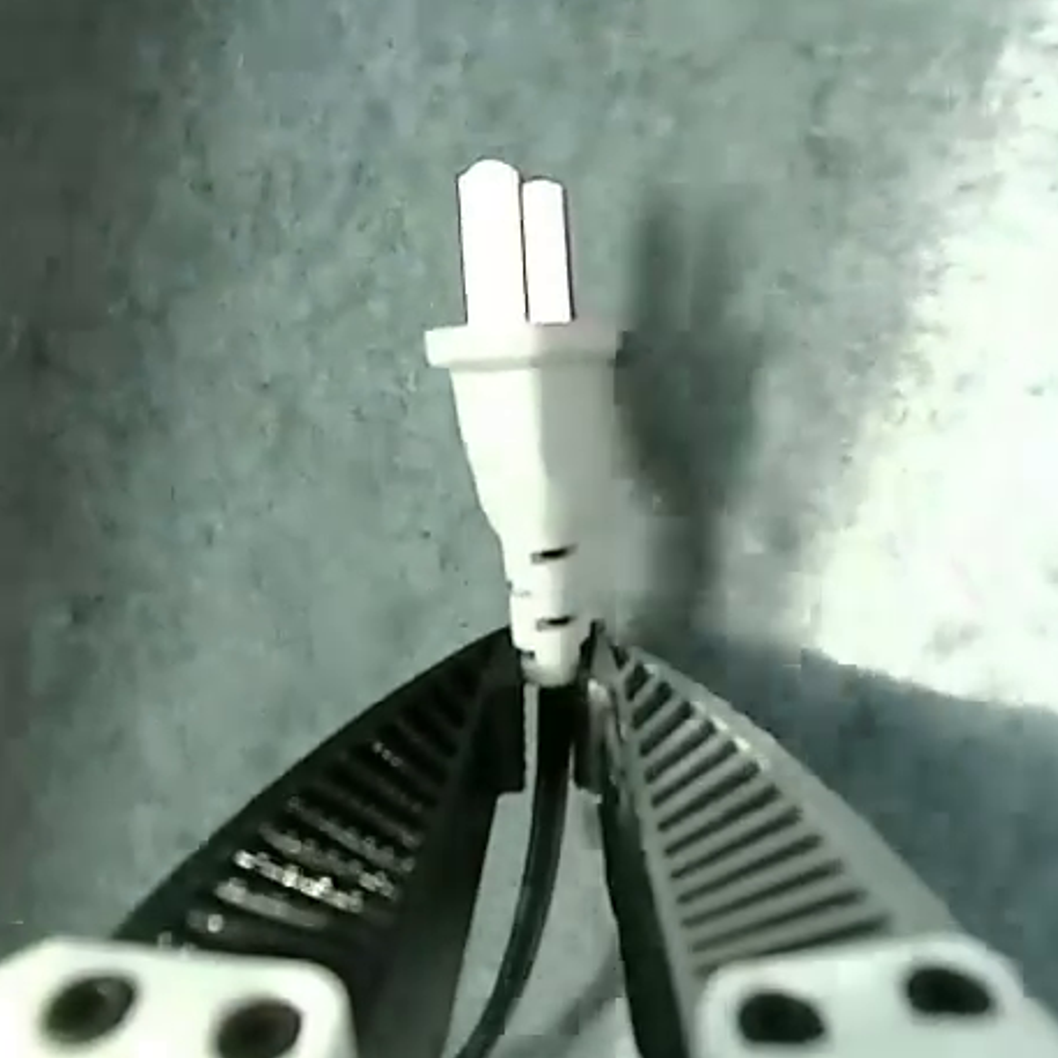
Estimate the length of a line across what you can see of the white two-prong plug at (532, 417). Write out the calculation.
True size ≈ 1.8 cm
Endpoints: (461, 439), (614, 393)
Size in pixels = √((614 - 461)² + (439 - 393)²) = 160 px
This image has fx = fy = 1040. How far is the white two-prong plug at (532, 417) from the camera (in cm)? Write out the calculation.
Distance from the camera = focal length · true size / size in pixels = 1040 · 1.8 / 160 = 11.7 cm
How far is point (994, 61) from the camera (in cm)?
10.4
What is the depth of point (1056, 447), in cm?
10.4
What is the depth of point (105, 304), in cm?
17.6
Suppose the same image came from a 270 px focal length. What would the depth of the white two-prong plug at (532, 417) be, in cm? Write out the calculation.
Distance from the camera = focal length · true size / size in pixels = 270 · 1.8 / 160 = 3.0 cm
